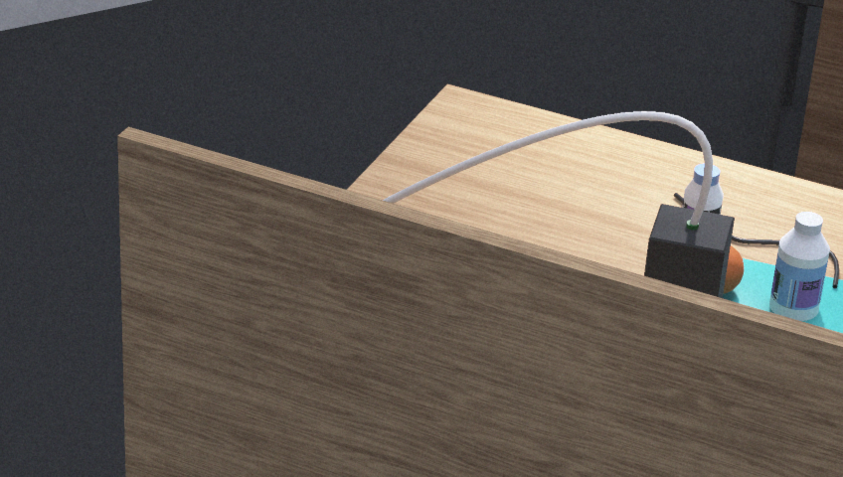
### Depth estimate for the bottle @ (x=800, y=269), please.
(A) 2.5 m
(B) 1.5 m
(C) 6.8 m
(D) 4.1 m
(A)

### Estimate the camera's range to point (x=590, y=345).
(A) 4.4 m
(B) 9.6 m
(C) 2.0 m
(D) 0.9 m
(C)

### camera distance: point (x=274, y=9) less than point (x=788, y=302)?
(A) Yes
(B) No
(B)

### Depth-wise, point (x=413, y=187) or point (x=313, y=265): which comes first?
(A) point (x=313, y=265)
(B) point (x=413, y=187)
(A)

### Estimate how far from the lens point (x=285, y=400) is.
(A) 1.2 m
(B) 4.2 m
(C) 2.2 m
(C)

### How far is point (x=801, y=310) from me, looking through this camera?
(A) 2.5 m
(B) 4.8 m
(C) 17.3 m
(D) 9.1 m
(A)

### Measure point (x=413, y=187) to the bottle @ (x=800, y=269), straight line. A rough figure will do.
0.4 m

